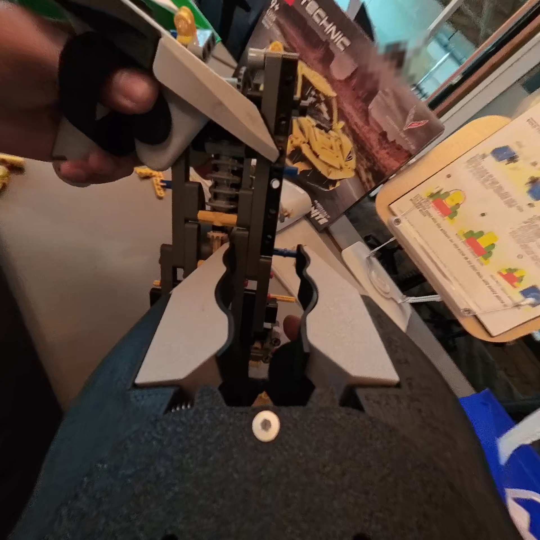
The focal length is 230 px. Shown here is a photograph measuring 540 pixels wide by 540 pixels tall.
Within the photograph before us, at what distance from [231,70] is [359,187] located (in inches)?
23.98

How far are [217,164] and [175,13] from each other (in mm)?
450

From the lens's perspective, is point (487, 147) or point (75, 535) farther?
point (487, 147)

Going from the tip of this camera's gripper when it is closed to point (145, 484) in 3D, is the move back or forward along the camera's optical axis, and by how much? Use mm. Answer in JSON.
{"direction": "back", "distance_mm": 111}

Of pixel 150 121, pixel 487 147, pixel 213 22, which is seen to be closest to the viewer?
pixel 150 121

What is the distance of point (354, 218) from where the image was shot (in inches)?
110.44

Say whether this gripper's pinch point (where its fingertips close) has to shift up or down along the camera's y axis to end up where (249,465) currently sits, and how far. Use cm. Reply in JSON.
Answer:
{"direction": "down", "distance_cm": 5.3}

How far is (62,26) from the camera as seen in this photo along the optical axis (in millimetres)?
101

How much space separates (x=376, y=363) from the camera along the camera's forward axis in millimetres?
67

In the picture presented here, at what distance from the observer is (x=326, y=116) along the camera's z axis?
42.0cm

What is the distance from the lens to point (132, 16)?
0.283 feet

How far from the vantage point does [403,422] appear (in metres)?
0.054

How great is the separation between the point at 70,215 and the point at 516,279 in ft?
2.027

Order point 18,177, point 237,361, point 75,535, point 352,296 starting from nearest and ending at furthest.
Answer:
point 75,535 → point 352,296 → point 237,361 → point 18,177

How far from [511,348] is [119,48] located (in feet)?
14.088

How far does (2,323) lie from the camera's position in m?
0.144

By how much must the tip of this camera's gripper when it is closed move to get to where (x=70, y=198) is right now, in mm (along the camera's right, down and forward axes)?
(-198, -56, 73)

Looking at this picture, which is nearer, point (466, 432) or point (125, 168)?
point (466, 432)

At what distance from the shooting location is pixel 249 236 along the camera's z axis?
0.136 m

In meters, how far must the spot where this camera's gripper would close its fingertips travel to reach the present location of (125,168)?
0.114

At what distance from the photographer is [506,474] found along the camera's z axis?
350 mm

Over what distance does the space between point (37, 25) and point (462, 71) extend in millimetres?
1660

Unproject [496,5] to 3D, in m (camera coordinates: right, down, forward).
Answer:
(2.696, -3.144, 2.693)

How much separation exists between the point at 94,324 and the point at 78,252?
0.228 ft

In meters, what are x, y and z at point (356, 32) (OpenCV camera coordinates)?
(0.138, -0.378, 0.361)

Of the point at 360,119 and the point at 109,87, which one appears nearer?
the point at 109,87

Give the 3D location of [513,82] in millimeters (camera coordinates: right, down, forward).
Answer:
(2637, -2028, 2451)
